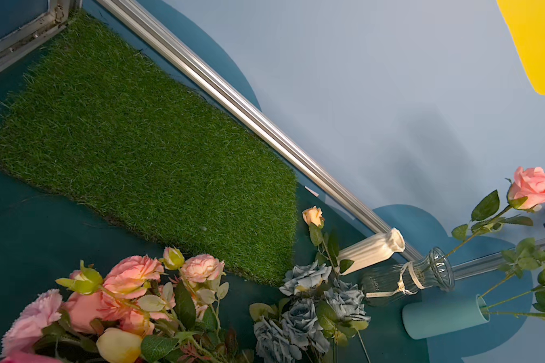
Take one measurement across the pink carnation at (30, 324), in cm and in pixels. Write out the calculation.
Real span ~ 2.5 cm
Opposite edges: (20, 314), (42, 335)
Span in pixels = sqrt((42 - 20)**2 + (335 - 314)**2) = 30 px
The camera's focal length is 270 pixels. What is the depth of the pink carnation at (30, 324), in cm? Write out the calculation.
Depth = focal length * real span / span in pixels = 270 * 2.5 / 30 = 22.5 cm
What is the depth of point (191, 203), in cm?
45.7
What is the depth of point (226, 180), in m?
0.520
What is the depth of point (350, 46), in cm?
47.3
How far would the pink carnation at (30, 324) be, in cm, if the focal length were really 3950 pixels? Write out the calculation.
Depth = focal length * real span / span in pixels = 3950 * 2.5 / 30 = 329.2 cm
